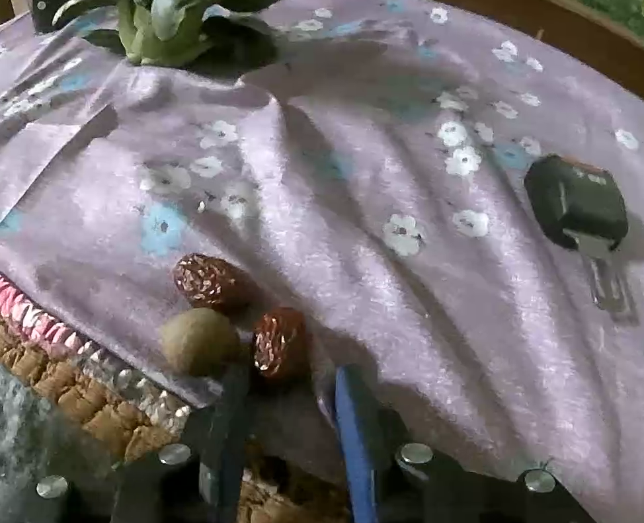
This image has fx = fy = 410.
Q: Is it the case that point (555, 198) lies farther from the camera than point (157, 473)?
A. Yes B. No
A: A. Yes
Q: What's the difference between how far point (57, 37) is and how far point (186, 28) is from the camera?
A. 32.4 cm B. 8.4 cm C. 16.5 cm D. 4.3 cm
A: B. 8.4 cm
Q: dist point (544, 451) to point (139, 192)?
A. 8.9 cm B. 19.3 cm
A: B. 19.3 cm
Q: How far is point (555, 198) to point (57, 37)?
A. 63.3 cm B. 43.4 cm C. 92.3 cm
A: B. 43.4 cm
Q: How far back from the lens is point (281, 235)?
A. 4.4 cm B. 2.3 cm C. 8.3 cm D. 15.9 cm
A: D. 15.9 cm
